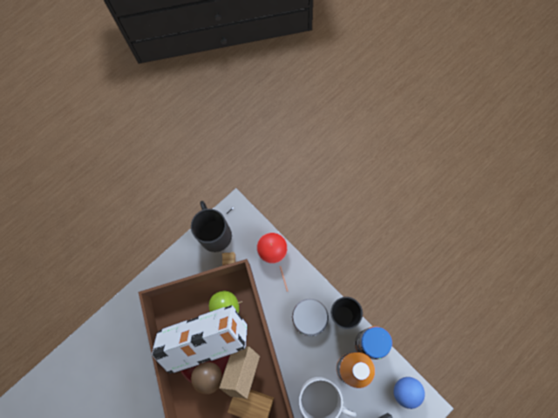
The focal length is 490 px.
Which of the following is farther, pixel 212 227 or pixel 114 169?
pixel 114 169

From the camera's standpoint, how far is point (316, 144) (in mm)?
2140

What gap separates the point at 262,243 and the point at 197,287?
0.649 ft

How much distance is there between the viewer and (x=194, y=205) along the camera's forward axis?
2.082 metres

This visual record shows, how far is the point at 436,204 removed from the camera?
203.9cm

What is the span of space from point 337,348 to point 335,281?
0.826m

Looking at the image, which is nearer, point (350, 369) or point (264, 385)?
point (350, 369)

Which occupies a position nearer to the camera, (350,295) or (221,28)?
(350,295)

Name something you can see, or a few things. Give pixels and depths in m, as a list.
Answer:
- ball (409, 393): 1.046 m
- bottle (356, 369): 0.940 m

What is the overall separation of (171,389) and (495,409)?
128.1 cm

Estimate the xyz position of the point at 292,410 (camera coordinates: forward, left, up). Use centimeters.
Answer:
(110.7, -3.0, -45.4)

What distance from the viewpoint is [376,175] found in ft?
6.846

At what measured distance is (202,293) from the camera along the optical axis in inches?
46.82

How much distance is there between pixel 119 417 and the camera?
1.118 m

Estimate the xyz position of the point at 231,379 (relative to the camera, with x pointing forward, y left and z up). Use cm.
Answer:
(102.2, 9.9, -35.4)

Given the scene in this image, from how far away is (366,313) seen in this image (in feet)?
6.307

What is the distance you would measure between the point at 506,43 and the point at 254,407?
2.003 meters

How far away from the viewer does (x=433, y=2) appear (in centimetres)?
232.7
